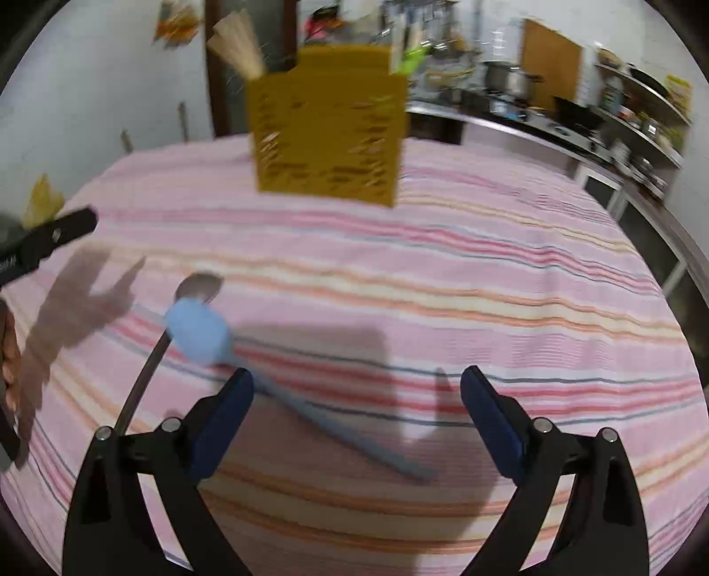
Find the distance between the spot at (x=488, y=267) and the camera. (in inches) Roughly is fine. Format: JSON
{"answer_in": 8}
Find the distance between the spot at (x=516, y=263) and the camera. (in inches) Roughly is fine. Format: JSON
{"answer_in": 8}
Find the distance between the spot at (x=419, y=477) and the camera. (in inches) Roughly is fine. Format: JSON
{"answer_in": 4}
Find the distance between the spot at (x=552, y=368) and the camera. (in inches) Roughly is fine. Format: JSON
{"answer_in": 5}
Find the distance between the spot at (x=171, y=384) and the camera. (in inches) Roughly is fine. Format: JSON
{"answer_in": 5}
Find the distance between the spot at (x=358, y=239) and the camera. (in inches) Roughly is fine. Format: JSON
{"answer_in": 8}
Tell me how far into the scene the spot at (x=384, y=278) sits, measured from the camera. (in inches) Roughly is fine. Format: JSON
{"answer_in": 7}
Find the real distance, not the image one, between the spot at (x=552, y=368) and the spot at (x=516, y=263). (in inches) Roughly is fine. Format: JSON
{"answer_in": 4}
